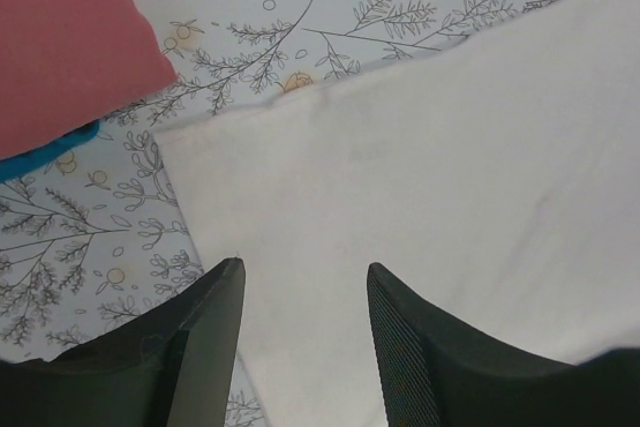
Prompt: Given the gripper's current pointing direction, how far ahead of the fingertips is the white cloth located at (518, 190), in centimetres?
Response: 11.2

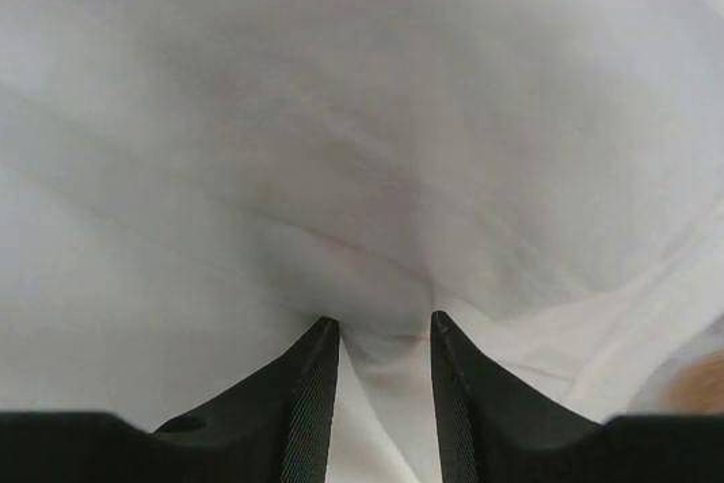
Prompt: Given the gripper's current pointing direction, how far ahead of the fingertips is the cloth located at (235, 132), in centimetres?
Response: 1.5

